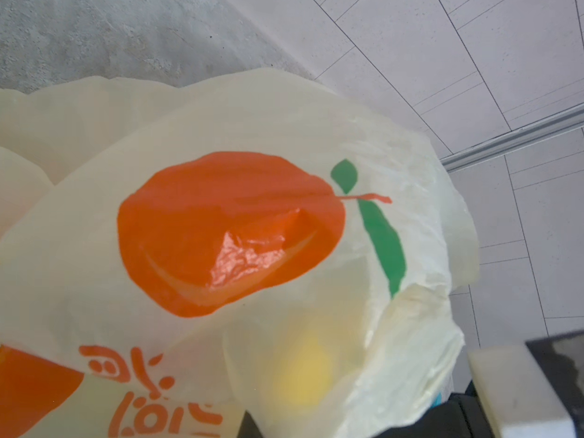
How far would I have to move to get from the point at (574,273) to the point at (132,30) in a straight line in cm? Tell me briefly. Somewhere around 91.8 cm.
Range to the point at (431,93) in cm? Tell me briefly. About 67.9 cm.
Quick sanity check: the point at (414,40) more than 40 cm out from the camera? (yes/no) yes
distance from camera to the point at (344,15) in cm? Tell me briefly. Around 51.3 cm.
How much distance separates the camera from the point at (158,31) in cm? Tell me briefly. About 33.9 cm from the camera.
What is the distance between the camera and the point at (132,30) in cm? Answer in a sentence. The camera is 31.4 cm from the point at (132,30).
